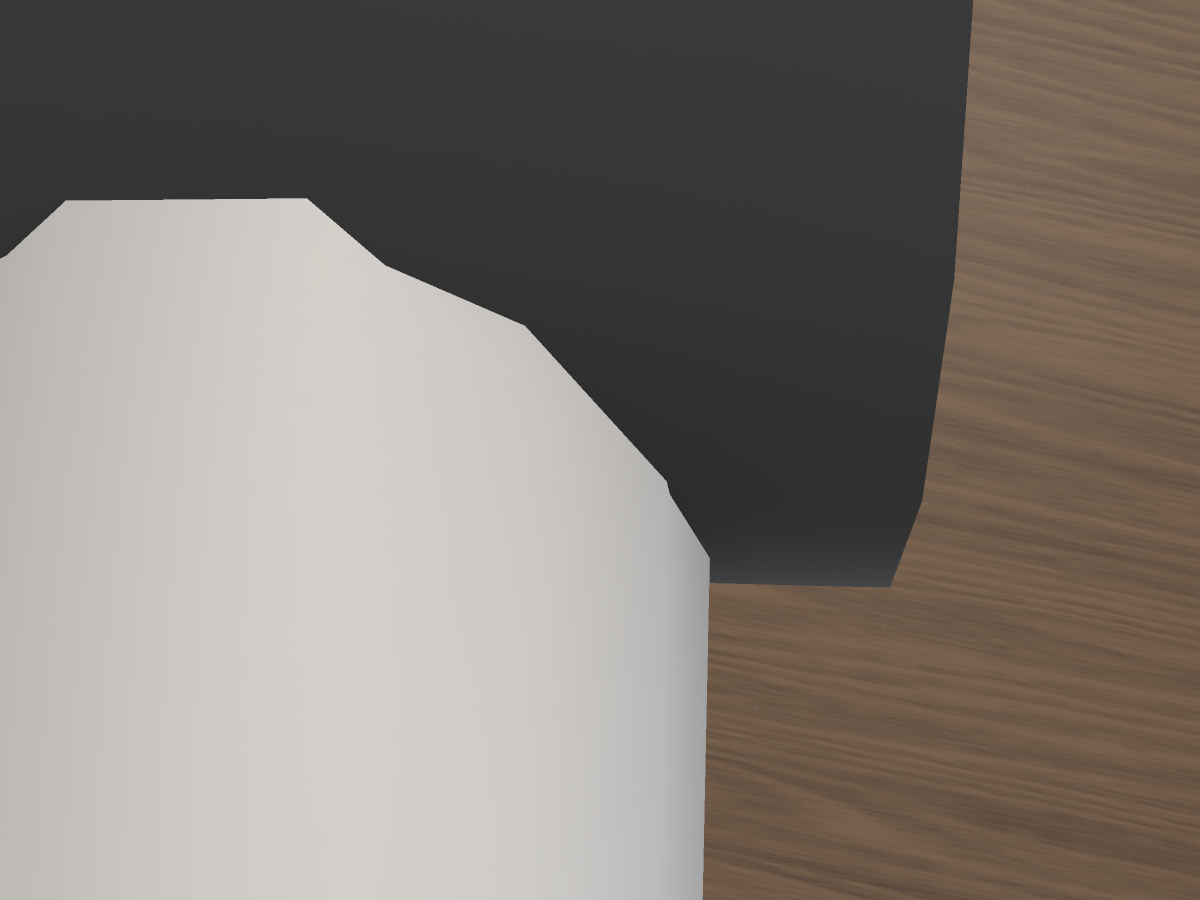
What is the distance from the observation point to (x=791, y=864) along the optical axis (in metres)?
1.330

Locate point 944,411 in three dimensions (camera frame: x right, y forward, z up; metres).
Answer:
(0.178, 1.364, 0.020)

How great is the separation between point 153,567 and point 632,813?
0.044m

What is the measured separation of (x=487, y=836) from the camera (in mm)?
198

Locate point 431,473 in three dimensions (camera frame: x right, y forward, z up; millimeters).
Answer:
(-13, 202, -2)

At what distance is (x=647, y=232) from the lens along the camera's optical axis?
0.667 feet

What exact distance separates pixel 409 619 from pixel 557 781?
0.018m

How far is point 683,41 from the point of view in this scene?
19.9 centimetres

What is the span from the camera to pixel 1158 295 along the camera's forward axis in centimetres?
137.3

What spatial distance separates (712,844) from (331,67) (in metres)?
1.158

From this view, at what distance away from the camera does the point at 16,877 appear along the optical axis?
0.190m

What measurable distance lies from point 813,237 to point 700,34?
1.8cm

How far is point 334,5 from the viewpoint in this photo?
19.8 cm

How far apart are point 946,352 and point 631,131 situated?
118.1cm

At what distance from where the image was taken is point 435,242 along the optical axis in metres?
0.204

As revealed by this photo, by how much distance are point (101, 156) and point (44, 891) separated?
0.056m

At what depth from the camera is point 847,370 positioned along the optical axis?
21.1 centimetres

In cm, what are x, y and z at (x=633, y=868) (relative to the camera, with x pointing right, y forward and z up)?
(0.3, 20.9, -3.3)
